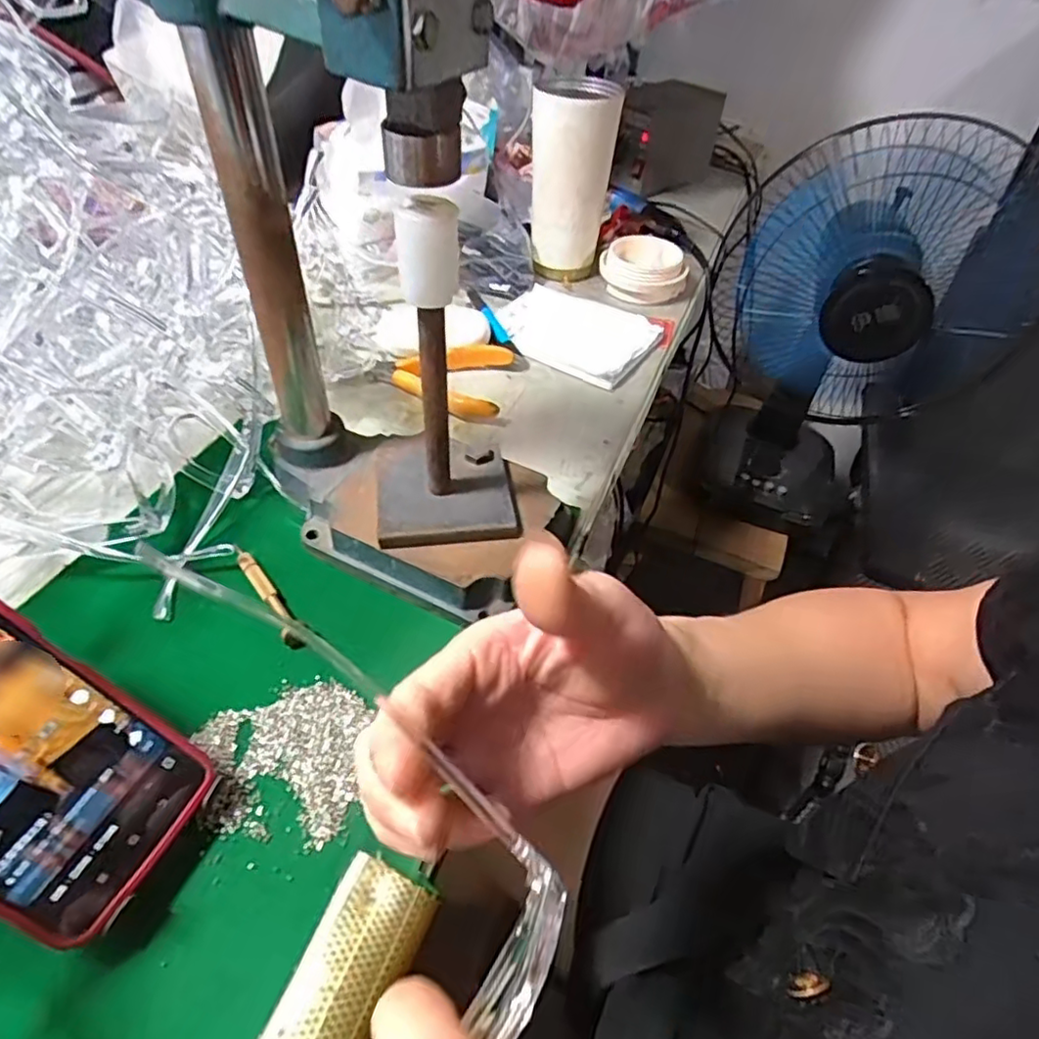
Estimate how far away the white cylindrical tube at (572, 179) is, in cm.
62.9
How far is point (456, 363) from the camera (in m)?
0.510
